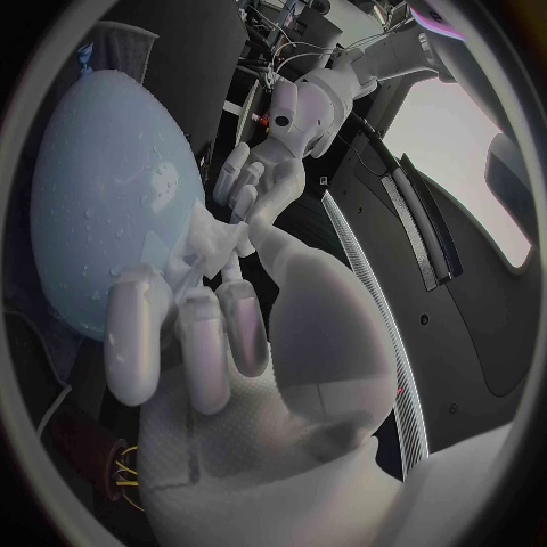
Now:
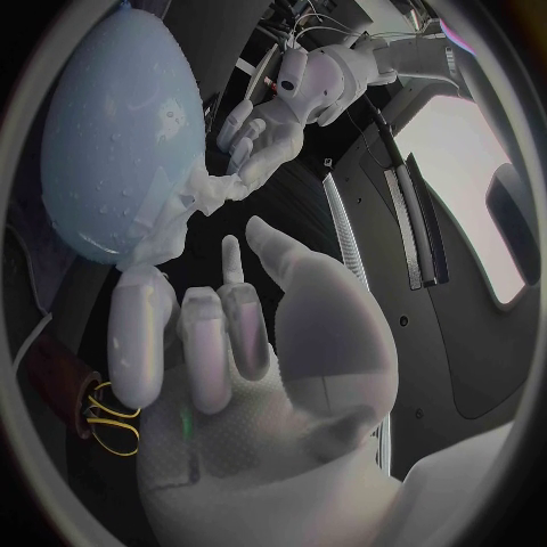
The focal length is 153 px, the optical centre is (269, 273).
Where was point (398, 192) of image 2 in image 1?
[398, 196]
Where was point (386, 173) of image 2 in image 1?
[383, 181]
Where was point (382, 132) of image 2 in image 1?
[372, 141]
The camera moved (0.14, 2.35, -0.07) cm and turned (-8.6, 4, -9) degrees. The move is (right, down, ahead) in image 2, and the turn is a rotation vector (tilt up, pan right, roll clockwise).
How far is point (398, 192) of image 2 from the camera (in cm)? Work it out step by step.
Same point in image 1: (398, 196)
Lens distortion: too large to triangulate
Depth by eye ≈ 40.0 cm
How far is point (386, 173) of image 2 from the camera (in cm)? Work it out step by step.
Same point in image 1: (383, 181)
Lens distortion: too large to triangulate
Depth by eye ≈ 42.2 cm
